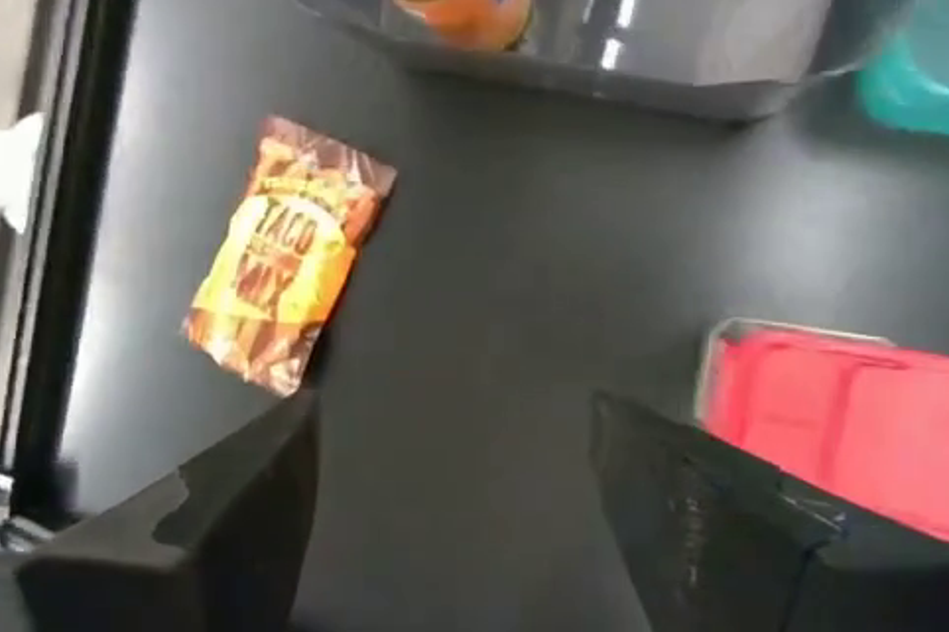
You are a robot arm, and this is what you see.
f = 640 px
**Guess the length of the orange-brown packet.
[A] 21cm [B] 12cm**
B

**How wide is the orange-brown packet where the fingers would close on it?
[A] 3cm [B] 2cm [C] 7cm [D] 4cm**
C

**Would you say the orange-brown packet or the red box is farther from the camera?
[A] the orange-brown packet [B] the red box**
A

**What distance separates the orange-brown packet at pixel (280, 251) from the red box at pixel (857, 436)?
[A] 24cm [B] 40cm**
A

